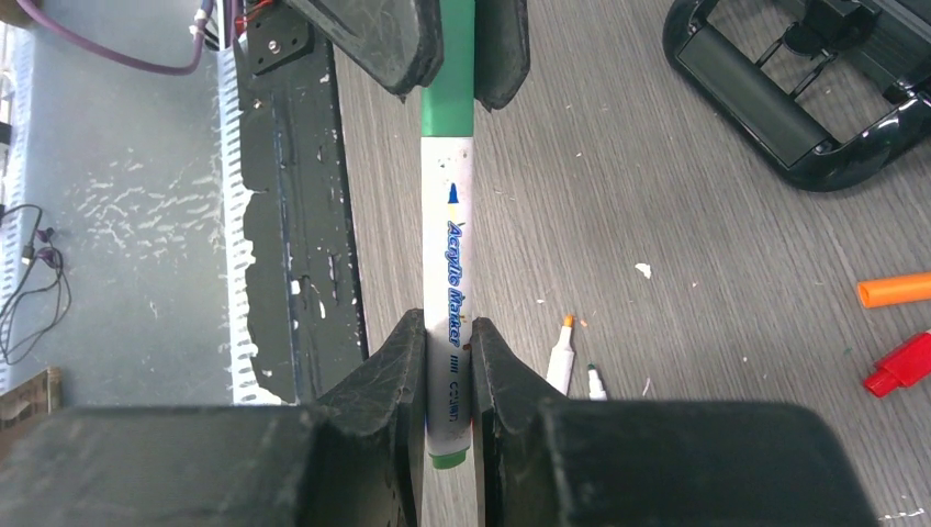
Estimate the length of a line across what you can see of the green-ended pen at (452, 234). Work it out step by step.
Physical size: about 1.2 cm
Edge pixels: (423, 234), (473, 234)
Size in the image = 473 - 423 = 50 px
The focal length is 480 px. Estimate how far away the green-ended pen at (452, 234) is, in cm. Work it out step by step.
Depth = focal length * physical size / size in the image = 480 * 1.2 / 50 = 11.5 cm
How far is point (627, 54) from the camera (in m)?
0.296
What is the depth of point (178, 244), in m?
0.438
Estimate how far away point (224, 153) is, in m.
0.435
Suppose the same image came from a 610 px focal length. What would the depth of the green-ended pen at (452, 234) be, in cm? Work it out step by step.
Depth = focal length * physical size / size in the image = 610 * 1.2 / 50 = 14.6 cm
